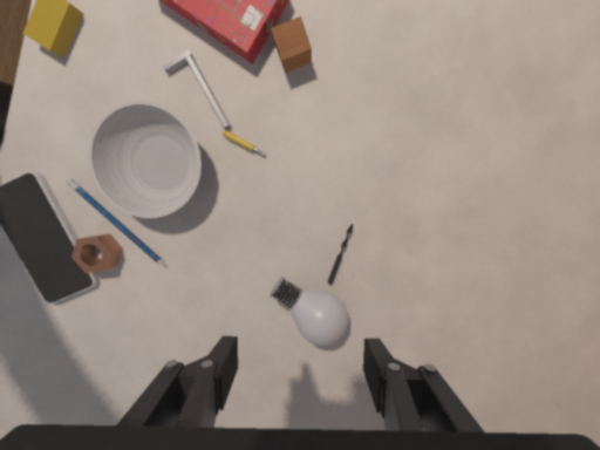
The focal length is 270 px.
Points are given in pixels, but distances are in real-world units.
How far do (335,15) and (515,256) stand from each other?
31.6cm

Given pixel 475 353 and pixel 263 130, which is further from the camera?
pixel 475 353

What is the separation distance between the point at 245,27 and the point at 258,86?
0.162 feet

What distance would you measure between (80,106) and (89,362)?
305 mm

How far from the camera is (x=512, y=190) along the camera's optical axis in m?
0.28

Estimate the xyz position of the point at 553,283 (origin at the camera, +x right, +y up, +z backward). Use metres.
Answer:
(0.282, -0.065, -0.295)

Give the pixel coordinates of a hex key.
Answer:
[202, 82]

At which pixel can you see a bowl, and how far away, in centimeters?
(144, 159), 28.7 centimeters

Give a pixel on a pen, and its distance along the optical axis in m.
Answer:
(114, 222), 0.296 m

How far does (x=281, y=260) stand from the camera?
0.30 metres

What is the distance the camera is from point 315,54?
0.27 metres

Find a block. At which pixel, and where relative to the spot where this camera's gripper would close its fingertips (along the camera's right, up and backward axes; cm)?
[292,45], offset (-0.7, 23.1, -10.3)

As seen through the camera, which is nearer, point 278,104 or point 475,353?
point 278,104

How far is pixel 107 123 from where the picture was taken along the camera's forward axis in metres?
0.26

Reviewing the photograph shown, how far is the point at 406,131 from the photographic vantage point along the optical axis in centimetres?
27.7

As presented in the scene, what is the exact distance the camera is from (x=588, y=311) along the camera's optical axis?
29.9 cm

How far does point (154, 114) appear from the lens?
0.863 feet

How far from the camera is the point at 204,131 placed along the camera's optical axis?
285 millimetres

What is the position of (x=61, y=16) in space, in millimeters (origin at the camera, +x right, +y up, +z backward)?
(-231, 202, -257)

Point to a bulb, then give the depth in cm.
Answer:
(313,312), 25.9 cm

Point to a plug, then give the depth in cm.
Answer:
(241,142), 27.8 cm

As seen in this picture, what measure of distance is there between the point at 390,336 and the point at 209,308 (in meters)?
0.22
